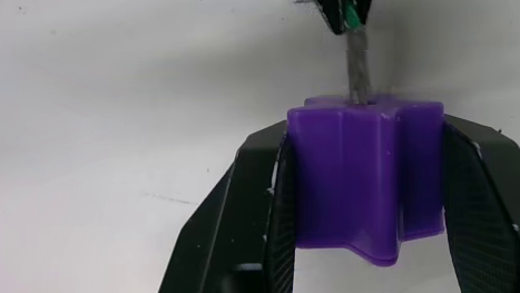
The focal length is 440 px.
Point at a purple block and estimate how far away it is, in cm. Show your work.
Pixel: (363, 175)
Edge pixels: (365, 105), (365, 260)
Size in pixels = 260 - 105 = 155 px
Real size: about 2.9 cm
Depth = focal length * real size / size in pixels = 440 * 2.9 / 155 = 8.2 cm
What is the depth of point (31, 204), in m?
0.106
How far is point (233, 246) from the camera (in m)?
0.060
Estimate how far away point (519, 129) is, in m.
0.109
